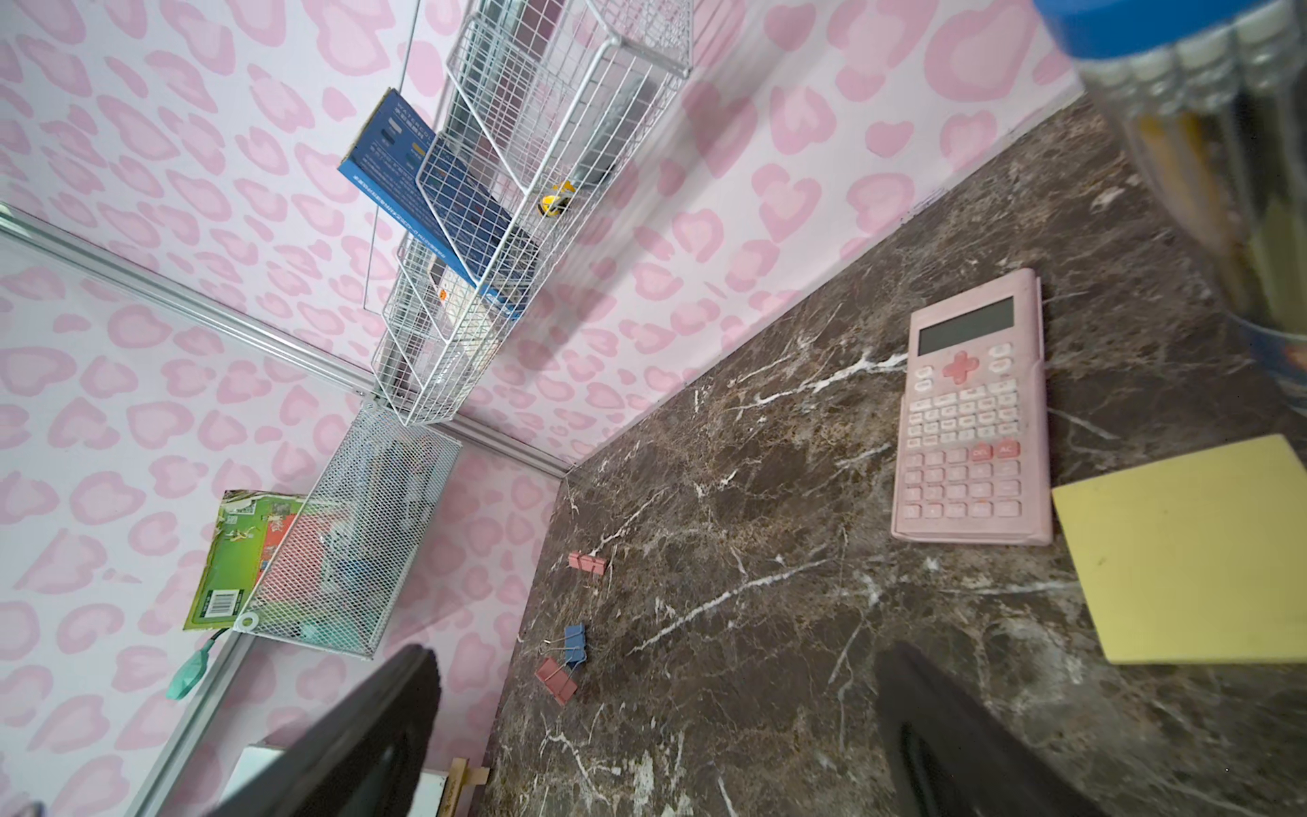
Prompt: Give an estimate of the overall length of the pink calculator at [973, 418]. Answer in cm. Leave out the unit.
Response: 16.1

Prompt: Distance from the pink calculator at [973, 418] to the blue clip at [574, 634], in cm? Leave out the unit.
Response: 52.9

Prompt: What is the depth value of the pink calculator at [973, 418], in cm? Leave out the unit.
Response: 27.5

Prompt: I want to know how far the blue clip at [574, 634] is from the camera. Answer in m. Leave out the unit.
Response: 0.616

